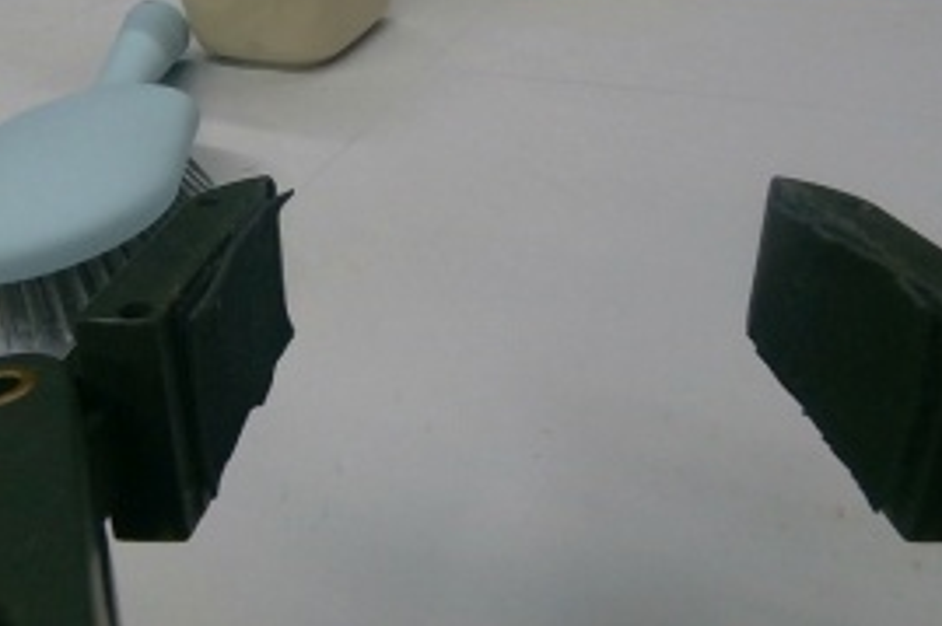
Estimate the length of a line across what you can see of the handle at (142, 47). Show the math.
Real size ≈ 2.4 cm
Edge pixels: (118, 35), (171, 61)
Apparent size = sqrt((171 - 118)^2 + (61 - 35)^2) = 59 px
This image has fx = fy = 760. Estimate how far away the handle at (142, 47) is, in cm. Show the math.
Depth = focal length * real size / apparent size = 760 * 2.4 / 59 = 30.9 cm
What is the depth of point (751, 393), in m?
0.175
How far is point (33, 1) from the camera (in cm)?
46.7
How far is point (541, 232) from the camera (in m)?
0.232
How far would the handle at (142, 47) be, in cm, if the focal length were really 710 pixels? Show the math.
Depth = focal length * real size / apparent size = 710 * 2.4 / 59 = 28.9 cm
